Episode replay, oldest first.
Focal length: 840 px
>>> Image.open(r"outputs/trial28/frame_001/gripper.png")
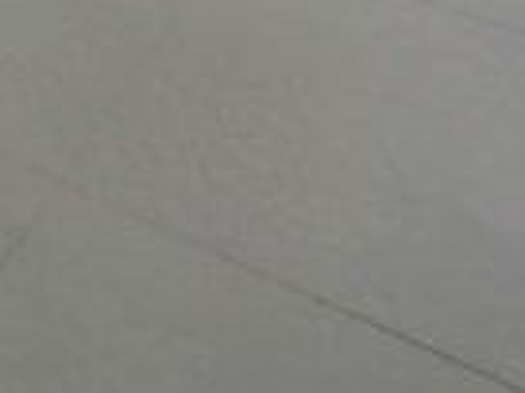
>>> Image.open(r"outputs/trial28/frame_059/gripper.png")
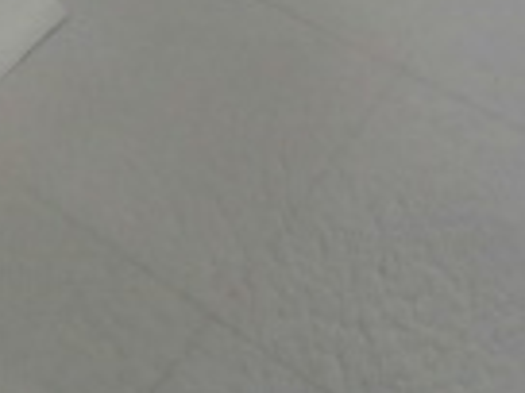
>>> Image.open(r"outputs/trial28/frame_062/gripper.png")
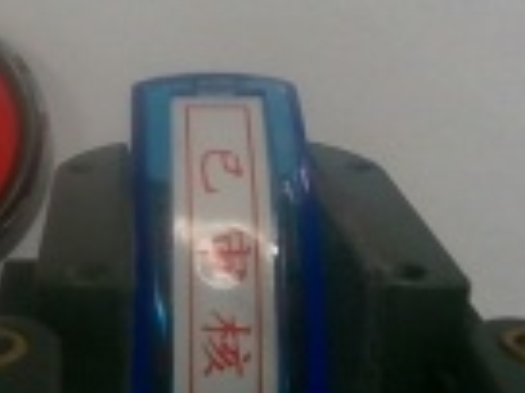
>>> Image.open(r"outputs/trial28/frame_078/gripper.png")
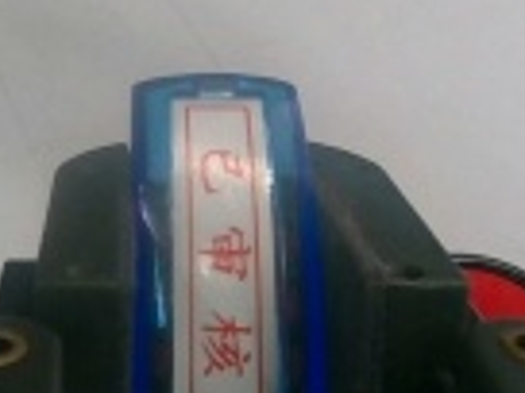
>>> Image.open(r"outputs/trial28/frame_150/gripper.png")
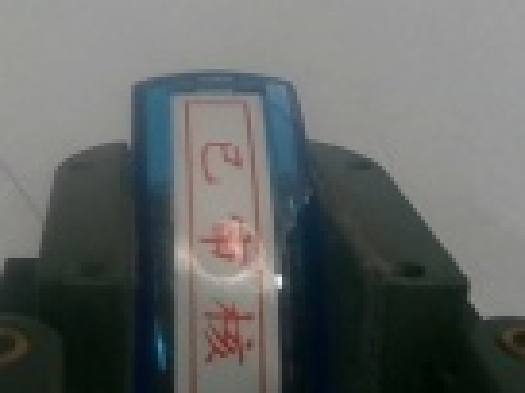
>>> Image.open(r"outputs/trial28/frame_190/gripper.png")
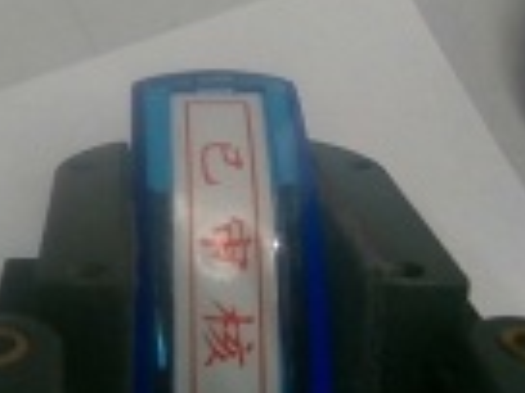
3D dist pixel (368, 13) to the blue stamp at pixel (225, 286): 4 inches
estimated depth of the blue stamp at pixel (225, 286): 3 inches
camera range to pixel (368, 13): 6 inches
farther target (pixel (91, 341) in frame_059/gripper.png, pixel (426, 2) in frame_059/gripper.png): Pixel (426, 2) in frame_059/gripper.png
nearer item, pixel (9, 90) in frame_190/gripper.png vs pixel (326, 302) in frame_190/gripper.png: Pixel (326, 302) in frame_190/gripper.png
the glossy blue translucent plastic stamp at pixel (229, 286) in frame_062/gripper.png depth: 3 inches
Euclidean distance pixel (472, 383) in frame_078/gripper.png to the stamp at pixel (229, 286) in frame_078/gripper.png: 1 inch
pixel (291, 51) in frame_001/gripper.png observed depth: 9 inches
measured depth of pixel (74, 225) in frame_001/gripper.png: 8 inches
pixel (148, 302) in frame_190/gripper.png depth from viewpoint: 3 inches
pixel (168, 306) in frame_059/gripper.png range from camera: 8 inches
